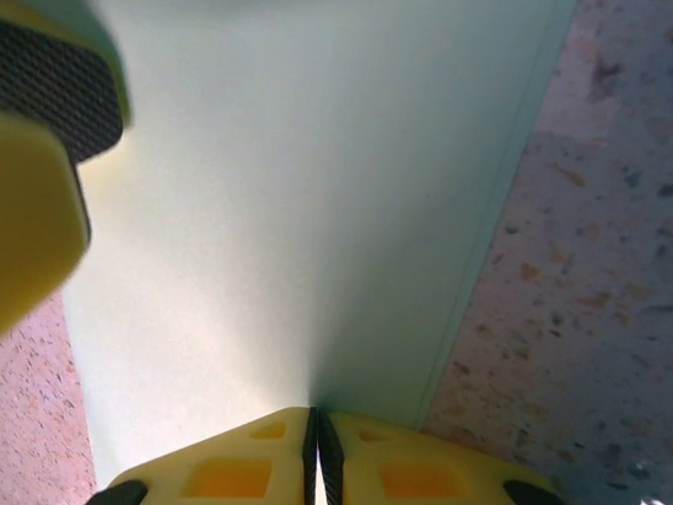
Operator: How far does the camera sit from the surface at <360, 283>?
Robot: 0.073 meters
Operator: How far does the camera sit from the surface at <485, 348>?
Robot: 0.067 meters
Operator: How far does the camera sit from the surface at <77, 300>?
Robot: 0.123 meters
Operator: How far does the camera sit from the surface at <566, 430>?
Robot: 0.065 meters
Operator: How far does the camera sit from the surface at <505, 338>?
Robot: 0.064 meters
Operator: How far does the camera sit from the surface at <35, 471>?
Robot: 0.230 meters
